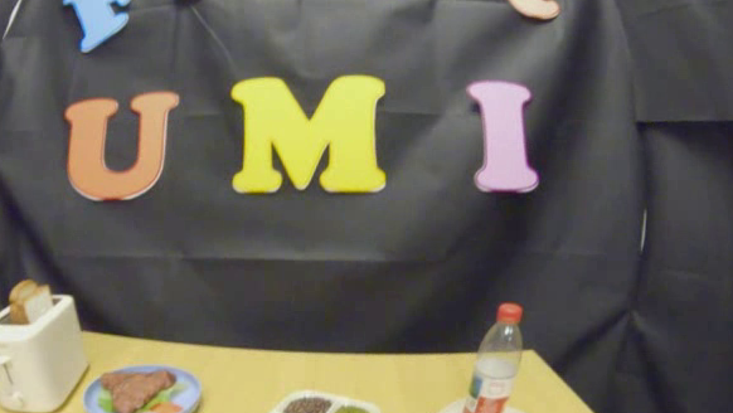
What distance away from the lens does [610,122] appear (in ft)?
3.151

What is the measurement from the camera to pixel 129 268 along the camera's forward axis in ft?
2.943

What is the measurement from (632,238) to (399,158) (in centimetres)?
69.3

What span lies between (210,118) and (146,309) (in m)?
0.581

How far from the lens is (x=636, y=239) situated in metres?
0.942

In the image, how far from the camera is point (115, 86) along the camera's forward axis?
36.96 inches

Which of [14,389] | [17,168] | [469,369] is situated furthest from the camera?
[17,168]

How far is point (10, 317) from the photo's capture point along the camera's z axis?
460 mm

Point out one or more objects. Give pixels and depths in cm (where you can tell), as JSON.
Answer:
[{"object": "water bottle", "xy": [494, 373]}, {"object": "cream toaster", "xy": [32, 355], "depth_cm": 39.9}]

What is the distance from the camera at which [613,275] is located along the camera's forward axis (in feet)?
3.099

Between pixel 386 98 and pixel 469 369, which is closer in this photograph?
pixel 469 369

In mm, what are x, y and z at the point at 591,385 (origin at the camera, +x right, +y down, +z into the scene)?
(675, 553, 929)

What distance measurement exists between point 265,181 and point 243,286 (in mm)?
292

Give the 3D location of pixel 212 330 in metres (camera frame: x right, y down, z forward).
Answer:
(-0.377, 0.346, 0.904)

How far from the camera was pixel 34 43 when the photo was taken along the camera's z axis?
0.913 meters

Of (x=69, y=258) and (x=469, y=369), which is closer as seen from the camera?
(x=469, y=369)

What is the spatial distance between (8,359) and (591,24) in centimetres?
164.7

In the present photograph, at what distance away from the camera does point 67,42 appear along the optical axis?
93.3cm
